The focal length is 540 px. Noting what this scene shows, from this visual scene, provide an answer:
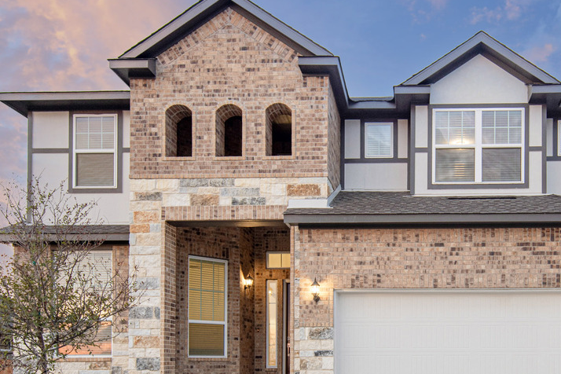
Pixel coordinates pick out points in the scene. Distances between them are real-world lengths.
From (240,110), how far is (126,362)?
5.83 metres

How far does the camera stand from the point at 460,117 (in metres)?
12.3

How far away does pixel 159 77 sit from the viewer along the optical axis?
1210cm

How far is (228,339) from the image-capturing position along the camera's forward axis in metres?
12.4

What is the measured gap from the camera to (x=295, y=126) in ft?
37.8

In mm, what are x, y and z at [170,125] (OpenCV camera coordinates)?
(-2282, -1239, 12152)

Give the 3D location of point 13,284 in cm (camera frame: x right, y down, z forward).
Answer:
(-298, 114, 639)

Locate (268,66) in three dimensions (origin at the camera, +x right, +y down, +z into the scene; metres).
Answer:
(-0.18, -2.44, 11.78)

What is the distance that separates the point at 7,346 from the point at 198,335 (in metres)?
3.75

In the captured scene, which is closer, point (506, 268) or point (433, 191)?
point (506, 268)

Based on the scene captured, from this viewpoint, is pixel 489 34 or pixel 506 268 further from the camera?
pixel 489 34

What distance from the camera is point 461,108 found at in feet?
40.2

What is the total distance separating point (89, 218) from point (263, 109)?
4631mm

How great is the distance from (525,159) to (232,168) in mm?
6507

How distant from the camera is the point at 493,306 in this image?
10099 millimetres

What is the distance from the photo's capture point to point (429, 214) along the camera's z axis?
10090mm

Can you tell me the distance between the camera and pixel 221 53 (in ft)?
39.4

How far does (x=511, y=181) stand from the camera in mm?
11790

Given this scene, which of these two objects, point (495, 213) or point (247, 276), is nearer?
point (495, 213)

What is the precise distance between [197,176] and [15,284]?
5.58m

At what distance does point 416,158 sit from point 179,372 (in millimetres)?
7090
